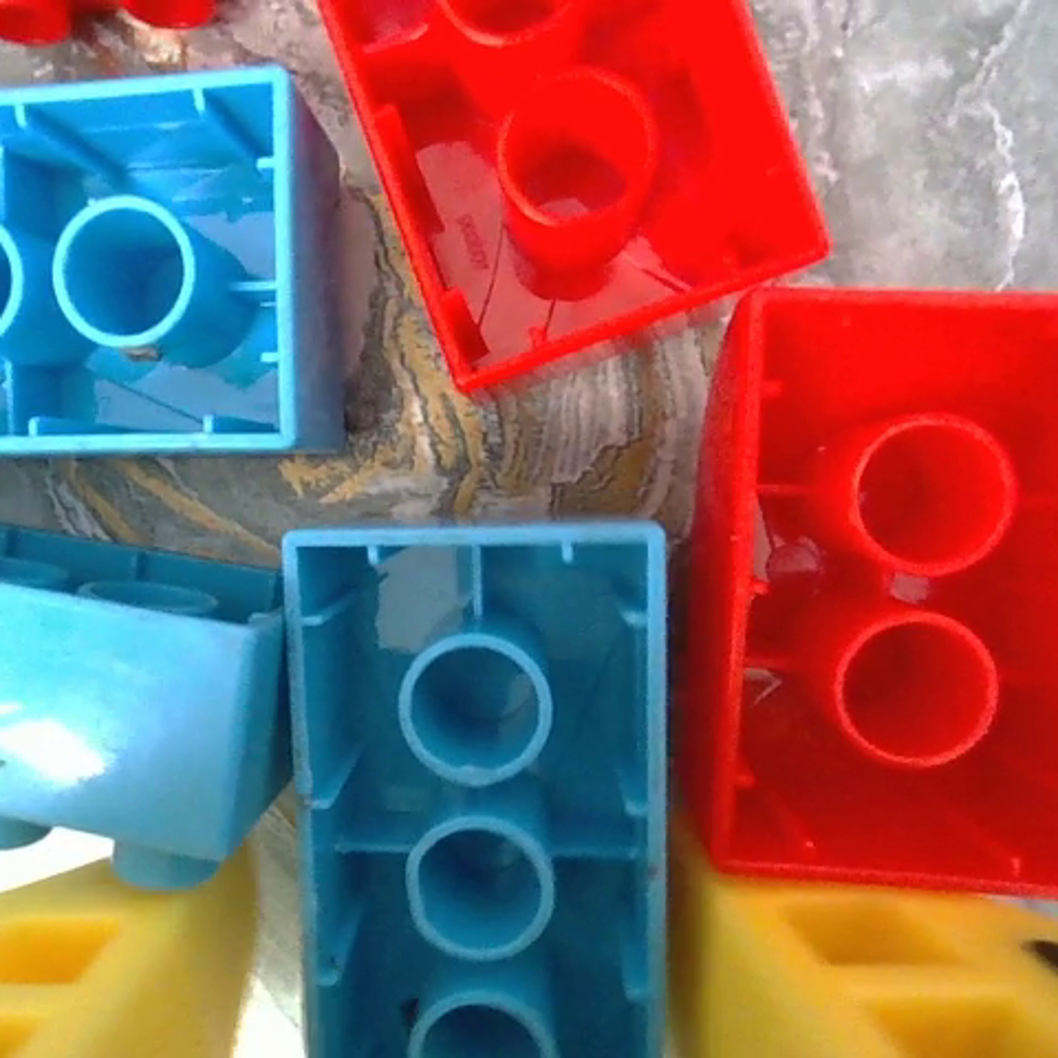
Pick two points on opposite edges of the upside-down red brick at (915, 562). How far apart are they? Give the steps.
Actual span ≈ 4.7 cm
Endpoints: (895, 884), (933, 294)
Span in pixels = √((933 - 895)² + (884 - 294)²) = 591 px
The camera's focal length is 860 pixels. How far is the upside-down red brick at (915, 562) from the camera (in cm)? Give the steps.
Depth = focal length · actual span / span in pixels = 860 · 4.7 / 591 = 6.8 cm
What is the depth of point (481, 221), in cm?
9.1
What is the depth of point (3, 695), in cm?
7.0
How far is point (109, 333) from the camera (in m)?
0.078
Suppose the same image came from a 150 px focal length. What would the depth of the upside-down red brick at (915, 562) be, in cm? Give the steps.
Depth = focal length · actual span / span in pixels = 150 · 4.7 / 591 = 1.2 cm
